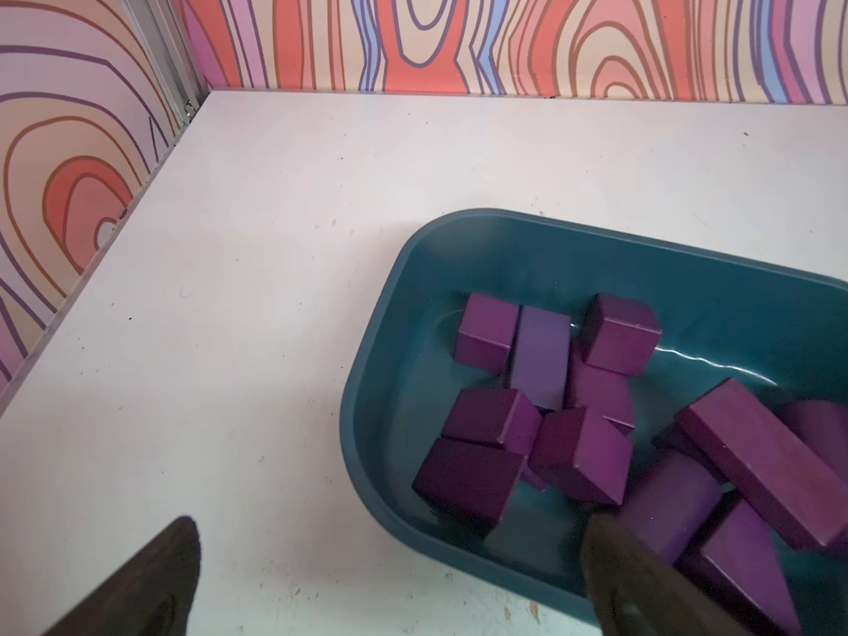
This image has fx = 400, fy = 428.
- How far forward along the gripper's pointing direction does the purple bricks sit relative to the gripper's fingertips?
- ~2.6 inches
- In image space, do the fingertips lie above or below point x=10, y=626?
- above
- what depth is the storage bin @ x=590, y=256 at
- ~8.5 inches
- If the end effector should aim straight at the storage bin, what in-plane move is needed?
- 4.2 inches right; 0.7 inches up
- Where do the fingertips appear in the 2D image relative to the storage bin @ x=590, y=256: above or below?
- below
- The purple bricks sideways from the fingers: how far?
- 3.3 inches right
